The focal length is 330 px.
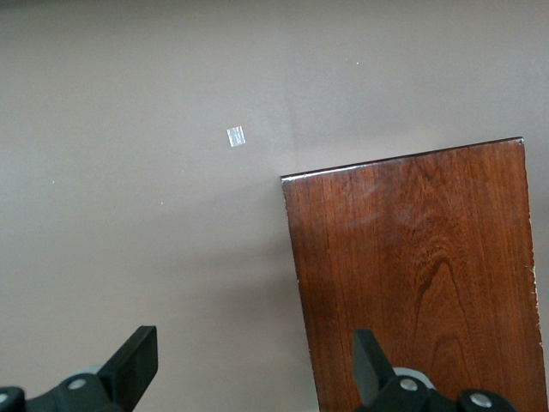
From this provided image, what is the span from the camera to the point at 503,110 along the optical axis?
54.0cm

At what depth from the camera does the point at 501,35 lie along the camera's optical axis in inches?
20.76

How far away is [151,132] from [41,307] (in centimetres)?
35.4

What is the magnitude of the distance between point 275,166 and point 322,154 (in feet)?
0.262

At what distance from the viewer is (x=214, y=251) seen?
1.824 ft

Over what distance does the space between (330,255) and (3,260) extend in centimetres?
55.8

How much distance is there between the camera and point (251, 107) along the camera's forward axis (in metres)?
0.533

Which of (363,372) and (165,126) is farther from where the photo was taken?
(165,126)

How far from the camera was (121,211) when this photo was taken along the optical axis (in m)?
0.548

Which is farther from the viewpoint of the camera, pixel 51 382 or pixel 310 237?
pixel 51 382

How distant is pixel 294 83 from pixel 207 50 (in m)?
0.148

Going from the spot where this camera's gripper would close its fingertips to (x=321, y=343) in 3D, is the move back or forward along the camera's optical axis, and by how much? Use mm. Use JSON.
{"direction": "forward", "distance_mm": 194}

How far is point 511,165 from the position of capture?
341 mm

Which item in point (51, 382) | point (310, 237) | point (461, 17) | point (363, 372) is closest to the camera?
point (363, 372)

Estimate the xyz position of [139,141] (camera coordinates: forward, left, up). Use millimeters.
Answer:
(536, 223, 111)

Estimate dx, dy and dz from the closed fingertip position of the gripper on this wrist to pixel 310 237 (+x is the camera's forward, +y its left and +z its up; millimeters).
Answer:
(182, -45, 34)

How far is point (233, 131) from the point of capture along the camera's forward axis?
537 mm

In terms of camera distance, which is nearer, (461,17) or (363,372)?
(363,372)

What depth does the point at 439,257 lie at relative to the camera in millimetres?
350

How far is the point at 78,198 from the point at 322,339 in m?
0.449

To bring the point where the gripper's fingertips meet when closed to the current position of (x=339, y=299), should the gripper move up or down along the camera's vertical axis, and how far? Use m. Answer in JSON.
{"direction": "down", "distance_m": 0.033}

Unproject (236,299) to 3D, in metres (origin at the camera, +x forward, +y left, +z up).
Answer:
(0.565, 0.069, -0.153)

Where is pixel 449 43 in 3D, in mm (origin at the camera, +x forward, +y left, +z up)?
(528, -277, 266)

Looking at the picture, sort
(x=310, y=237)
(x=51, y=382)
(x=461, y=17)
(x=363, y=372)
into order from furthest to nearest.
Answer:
(x=51, y=382) → (x=461, y=17) → (x=310, y=237) → (x=363, y=372)

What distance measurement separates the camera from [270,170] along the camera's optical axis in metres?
0.544

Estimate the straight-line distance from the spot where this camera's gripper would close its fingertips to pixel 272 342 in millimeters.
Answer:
441

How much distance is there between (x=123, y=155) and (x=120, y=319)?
0.279 m
